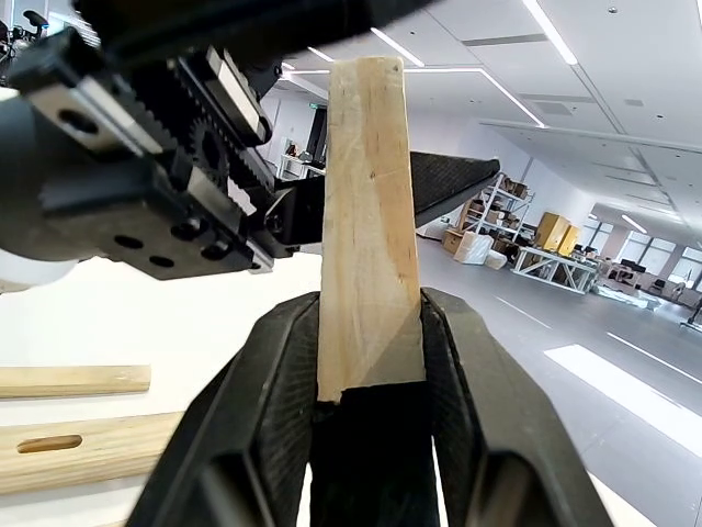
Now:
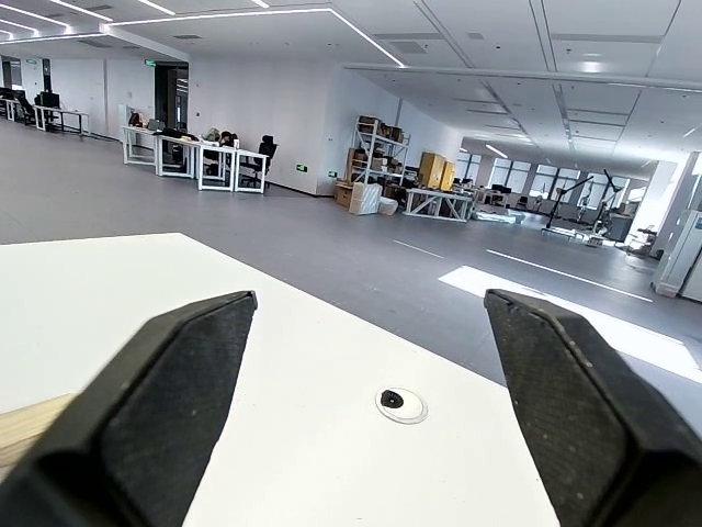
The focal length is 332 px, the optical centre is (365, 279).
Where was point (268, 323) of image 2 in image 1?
hidden
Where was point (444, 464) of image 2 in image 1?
out of view
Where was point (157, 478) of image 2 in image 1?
on the gripper
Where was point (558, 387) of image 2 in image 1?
on the gripper
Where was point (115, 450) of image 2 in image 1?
on the gripper
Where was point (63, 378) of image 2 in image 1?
hidden
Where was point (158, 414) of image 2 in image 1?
on the gripper
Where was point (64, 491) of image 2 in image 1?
on the gripper
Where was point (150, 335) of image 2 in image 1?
on the gripper
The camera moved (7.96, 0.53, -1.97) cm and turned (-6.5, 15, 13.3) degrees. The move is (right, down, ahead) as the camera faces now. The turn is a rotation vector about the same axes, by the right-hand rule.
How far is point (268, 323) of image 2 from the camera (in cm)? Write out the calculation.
Same point in image 1: hidden, so can't triangulate
Depth by eye ≈ 47.6 cm
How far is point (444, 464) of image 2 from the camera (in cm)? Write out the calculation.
Same point in image 1: out of view, so can't triangulate
Depth by eye ≈ 30.1 cm
